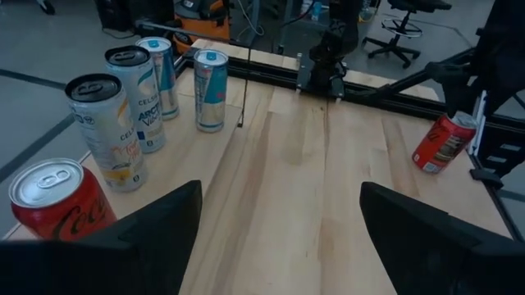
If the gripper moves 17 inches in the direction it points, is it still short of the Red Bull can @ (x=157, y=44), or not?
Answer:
no
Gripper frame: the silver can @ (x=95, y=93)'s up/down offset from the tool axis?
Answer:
0.7 inches up
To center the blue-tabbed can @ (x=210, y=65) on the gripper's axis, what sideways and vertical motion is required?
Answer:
3.6 inches to the left, 1.6 inches up
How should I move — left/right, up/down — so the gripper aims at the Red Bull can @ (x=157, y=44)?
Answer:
7.0 inches to the left, 2.7 inches up
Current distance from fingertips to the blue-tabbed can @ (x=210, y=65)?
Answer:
12.9 inches
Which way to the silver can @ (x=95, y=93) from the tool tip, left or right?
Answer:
left
